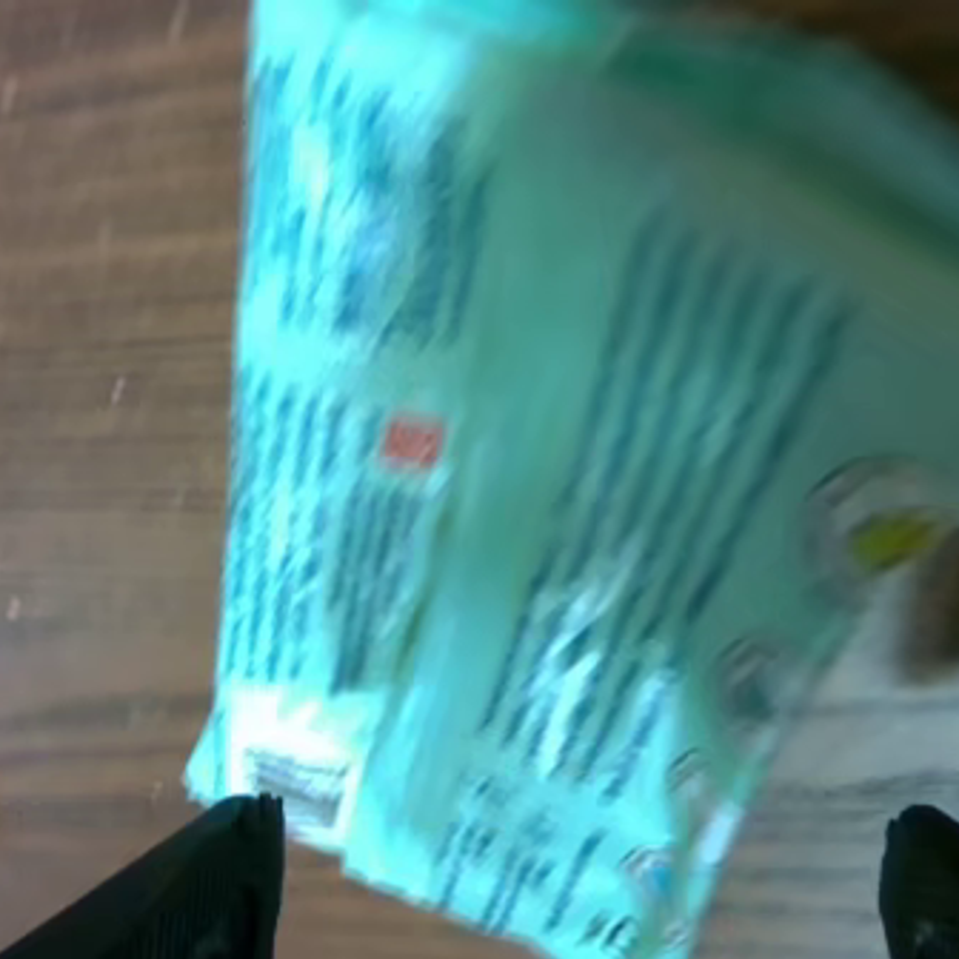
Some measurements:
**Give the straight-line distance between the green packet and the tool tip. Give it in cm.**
5.4 cm.

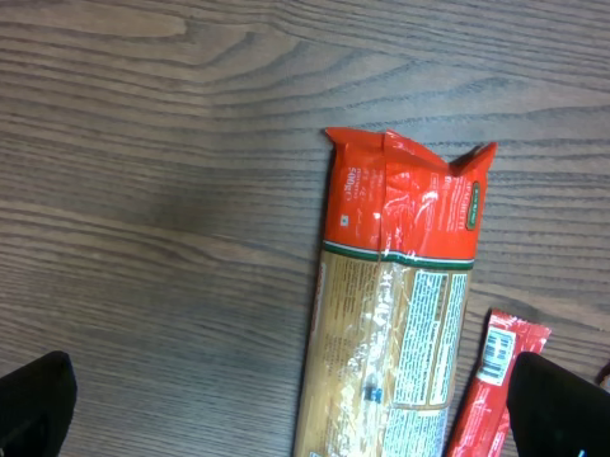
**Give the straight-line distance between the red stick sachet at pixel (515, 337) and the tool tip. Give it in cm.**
20.3 cm.

